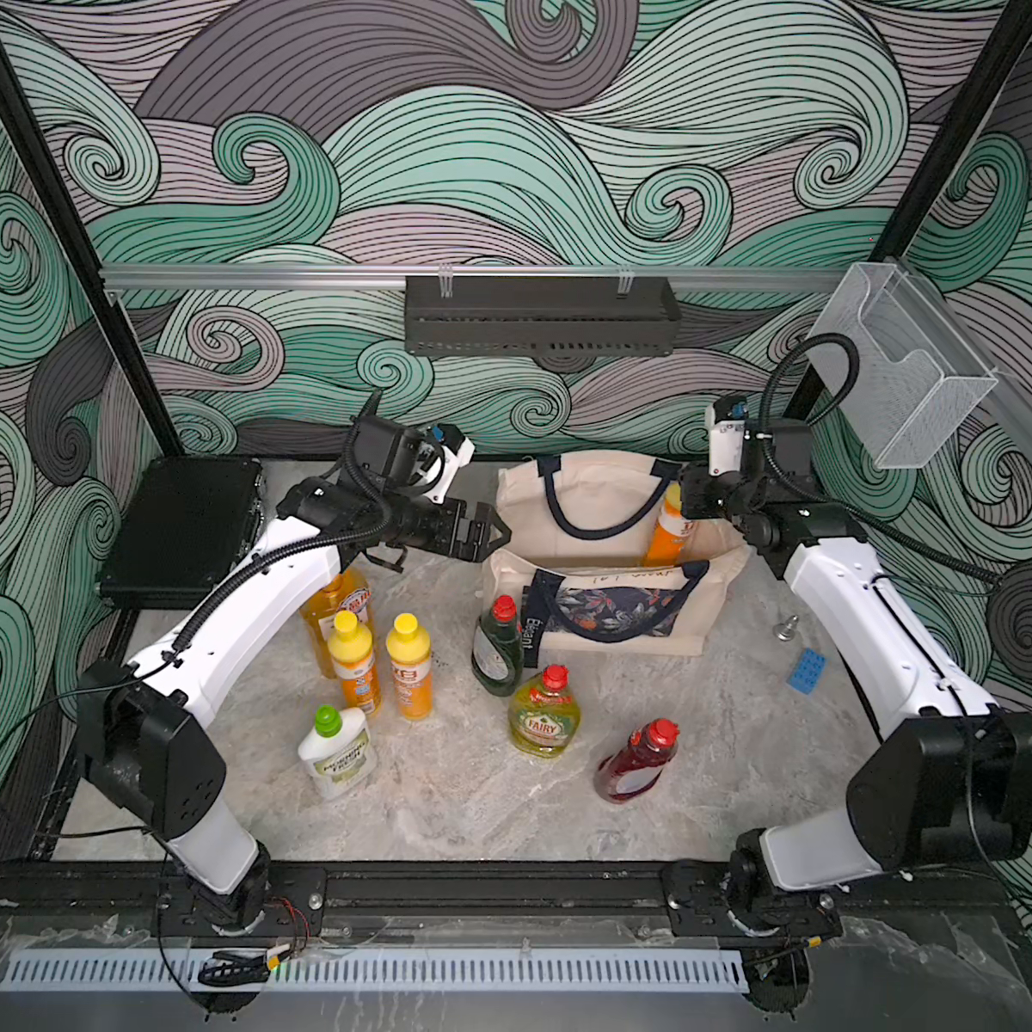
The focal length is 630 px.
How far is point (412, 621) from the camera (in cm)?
73.4
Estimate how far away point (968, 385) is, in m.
0.770
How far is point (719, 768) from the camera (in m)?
0.857
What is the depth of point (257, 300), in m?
1.028
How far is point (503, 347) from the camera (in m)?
1.060
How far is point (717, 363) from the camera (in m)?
1.122
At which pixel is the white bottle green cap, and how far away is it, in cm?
(339, 755), 74.7 cm
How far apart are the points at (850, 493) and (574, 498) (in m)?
0.494
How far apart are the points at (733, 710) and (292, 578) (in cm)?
71.0
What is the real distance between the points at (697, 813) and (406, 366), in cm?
83.0
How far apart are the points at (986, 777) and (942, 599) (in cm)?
50.2
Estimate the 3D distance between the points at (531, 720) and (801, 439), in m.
0.456
